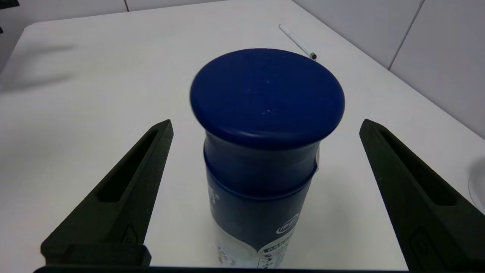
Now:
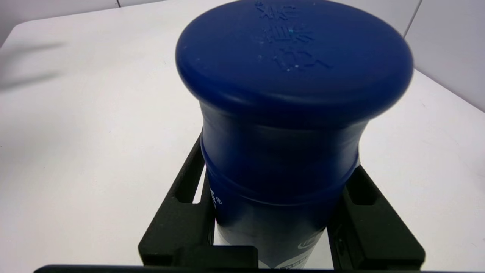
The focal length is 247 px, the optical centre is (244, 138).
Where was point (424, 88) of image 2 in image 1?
[415, 103]
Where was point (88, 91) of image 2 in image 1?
[99, 95]
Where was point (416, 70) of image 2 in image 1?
[408, 86]
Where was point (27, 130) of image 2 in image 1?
[42, 130]
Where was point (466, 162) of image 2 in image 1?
[449, 175]
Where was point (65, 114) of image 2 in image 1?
[77, 116]
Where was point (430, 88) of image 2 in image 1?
[420, 103]
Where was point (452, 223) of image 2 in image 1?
hidden
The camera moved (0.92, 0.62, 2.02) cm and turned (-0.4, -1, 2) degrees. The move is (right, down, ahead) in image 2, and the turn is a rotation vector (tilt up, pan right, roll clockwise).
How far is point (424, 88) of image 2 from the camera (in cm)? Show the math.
In image 1: (415, 103)
Lens distortion: small
With the camera's turn undone = (415, 103) rotated by (0.4, 1, -2) degrees = (420, 95)
Parallax in y = 95 - 88 = 7 px, too small to triangulate
Estimated depth ≈ 32.7 cm
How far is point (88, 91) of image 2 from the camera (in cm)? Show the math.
In image 1: (99, 95)
Lens distortion: small
With the camera's turn undone = (99, 95) rotated by (0.4, 1, -2) degrees = (103, 99)
Parallax in x = 103 - 88 = 15 px
Pixels from centre = 103 - 244 = -141 px
Depth = (focal length * move right - pixels from centre * move ahead) / parallax = (247 * 0.92 - (-141) * 2.02) / 15 = (227.24 - (-284.82)) / 15 = 512.06 / 15 = 34.1 cm
